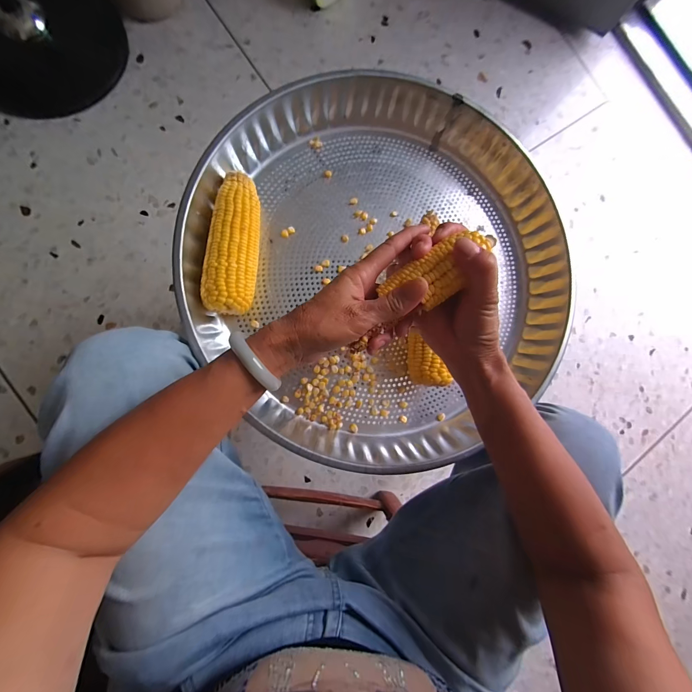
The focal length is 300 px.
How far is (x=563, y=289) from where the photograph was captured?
0.415 meters

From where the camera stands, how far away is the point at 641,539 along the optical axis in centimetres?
84.6

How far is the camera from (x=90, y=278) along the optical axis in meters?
0.683

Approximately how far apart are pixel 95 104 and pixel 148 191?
0.786 ft

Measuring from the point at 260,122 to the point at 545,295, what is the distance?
44.8 cm

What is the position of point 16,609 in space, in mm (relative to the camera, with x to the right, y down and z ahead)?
(-178, 142, 162)

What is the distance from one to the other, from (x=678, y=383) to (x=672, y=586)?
1.860ft

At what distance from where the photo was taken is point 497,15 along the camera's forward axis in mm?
917

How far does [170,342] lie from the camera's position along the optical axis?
0.988 ft

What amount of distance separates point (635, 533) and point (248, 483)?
1104 millimetres

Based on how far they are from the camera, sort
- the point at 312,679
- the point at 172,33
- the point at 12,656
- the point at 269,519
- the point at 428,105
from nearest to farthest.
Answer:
the point at 12,656, the point at 312,679, the point at 269,519, the point at 428,105, the point at 172,33

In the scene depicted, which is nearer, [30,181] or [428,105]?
[428,105]

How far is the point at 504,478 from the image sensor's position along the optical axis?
298mm

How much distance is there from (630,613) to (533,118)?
119.8 cm

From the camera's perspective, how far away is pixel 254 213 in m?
0.364

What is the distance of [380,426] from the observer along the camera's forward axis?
16.11 inches

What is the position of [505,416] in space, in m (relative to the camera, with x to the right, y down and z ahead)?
(0.148, 0.066, 0.281)

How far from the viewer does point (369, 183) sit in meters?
0.439

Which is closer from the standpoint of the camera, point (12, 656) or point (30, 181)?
point (12, 656)

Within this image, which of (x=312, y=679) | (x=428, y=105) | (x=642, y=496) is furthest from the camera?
(x=642, y=496)

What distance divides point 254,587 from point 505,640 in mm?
268

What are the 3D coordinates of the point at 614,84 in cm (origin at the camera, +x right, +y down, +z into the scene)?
(86.0, -83.9, 96.7)
